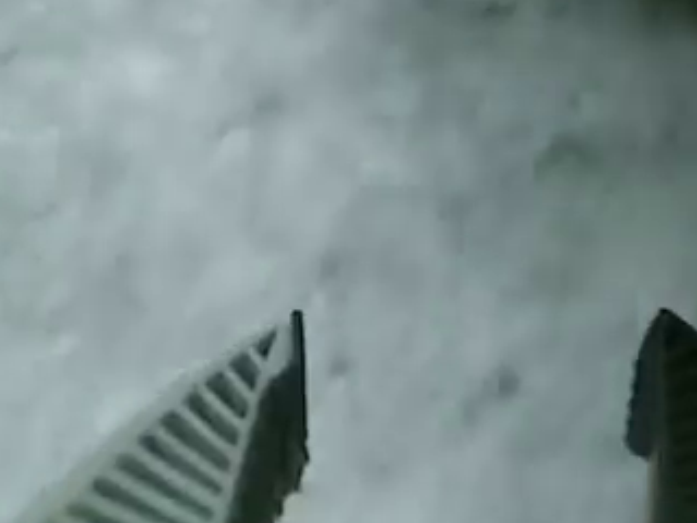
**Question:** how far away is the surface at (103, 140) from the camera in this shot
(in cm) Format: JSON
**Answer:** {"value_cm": 20.0}

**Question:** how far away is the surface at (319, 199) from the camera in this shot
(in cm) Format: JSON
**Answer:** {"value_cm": 19.9}

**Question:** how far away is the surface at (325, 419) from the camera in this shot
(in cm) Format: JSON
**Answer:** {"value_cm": 20.8}

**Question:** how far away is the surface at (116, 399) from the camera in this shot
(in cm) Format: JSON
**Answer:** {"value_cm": 21.0}

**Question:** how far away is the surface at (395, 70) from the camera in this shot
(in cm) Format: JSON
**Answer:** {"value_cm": 19.3}

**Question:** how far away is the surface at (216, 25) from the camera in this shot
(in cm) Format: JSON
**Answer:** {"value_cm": 19.4}

